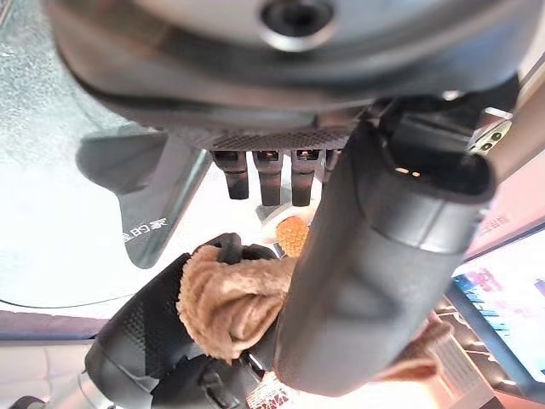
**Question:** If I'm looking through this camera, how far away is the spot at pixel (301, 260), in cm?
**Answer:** 9.1

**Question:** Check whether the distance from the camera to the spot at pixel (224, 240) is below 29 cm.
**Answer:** yes

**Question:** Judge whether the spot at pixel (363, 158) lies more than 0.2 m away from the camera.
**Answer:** no

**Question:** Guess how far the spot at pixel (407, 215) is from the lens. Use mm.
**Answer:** 61

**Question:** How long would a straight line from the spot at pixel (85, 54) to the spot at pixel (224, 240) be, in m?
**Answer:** 0.175

